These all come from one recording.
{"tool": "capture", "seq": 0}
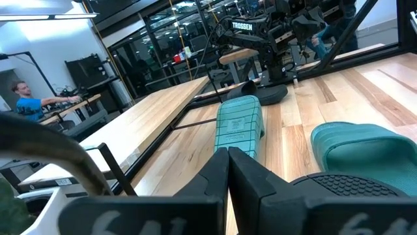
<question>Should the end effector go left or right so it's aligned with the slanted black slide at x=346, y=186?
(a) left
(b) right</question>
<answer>b</answer>
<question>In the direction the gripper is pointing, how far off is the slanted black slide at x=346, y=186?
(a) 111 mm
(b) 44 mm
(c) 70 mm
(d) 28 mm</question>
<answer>c</answer>
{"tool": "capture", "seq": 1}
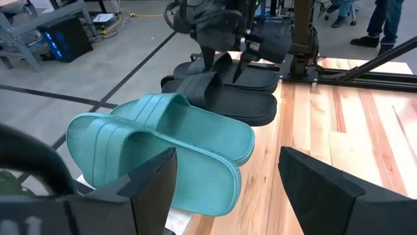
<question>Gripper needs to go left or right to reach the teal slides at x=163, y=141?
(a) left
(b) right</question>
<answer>a</answer>
